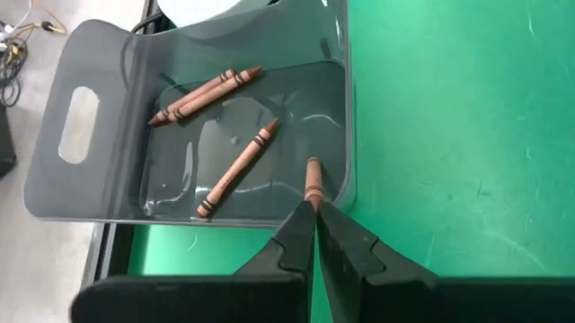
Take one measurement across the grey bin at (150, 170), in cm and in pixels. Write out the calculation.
Physical size: about 14.3 cm
Opposite edges: (185, 28), (190, 223)
Size in the image = sqrt((190 - 185)^2 + (223 - 28)^2) = 195 px
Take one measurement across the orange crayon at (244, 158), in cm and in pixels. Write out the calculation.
Physical size: about 9.1 cm
Opposite edges: (198, 216), (277, 119)
Size in the image = sqrt((277 - 198)^2 + (216 - 119)^2) = 125 px
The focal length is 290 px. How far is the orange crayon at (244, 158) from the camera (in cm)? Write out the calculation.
Depth = focal length * physical size / size in the image = 290 * 9.1 / 125 = 21.1 cm
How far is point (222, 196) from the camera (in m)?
0.216
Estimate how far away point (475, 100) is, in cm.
17.9
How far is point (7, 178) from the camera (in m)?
1.699
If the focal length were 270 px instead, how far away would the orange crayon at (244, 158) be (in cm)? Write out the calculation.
Depth = focal length * physical size / size in the image = 270 * 9.1 / 125 = 19.7 cm
